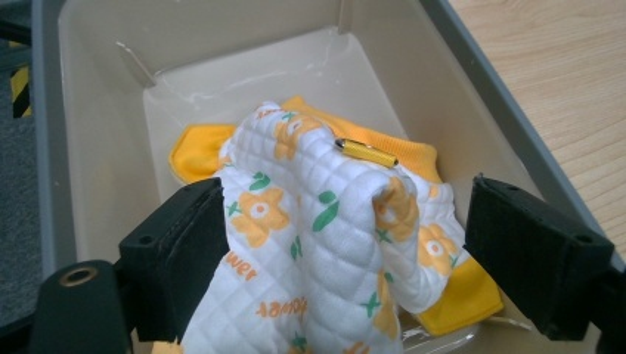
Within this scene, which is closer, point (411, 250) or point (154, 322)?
point (154, 322)

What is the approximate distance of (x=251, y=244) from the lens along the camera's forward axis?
0.148 metres

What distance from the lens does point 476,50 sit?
147mm

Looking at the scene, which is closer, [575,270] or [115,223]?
[575,270]

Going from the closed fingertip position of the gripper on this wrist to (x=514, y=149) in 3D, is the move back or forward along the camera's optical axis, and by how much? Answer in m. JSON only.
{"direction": "forward", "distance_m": 0.025}

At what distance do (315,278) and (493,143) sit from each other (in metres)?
0.105

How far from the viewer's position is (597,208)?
212 millimetres

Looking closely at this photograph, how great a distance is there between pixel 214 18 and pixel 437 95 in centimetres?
16.0

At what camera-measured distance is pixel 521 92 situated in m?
0.245

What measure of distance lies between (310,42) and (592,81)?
8.76 inches

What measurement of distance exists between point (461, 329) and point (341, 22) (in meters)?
0.227

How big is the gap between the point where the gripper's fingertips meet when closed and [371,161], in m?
0.018

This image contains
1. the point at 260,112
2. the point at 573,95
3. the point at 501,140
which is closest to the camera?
the point at 501,140

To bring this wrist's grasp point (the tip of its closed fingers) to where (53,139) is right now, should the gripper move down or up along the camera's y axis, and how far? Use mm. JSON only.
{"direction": "up", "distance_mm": 23}

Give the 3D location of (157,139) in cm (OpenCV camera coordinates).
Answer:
(-11.1, -2.7, 22.7)

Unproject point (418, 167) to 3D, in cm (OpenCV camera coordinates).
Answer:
(5.6, -0.5, 17.0)

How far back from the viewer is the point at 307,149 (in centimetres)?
13.1

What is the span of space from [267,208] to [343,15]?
172 mm

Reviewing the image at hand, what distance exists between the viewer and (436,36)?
166mm

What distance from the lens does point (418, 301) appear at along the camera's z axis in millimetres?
142

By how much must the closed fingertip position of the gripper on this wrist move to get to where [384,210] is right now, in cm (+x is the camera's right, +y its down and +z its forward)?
(1.6, 0.4, 0.0)

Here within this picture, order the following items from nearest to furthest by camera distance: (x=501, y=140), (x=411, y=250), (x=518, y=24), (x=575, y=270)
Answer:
(x=575, y=270) → (x=411, y=250) → (x=501, y=140) → (x=518, y=24)

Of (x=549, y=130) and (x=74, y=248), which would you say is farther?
(x=549, y=130)

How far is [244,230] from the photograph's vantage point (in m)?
0.151

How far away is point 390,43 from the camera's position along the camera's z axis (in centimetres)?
21.3

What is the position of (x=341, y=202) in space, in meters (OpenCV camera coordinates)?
(0.009, 0.008, 0.106)

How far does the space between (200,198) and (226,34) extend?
193mm
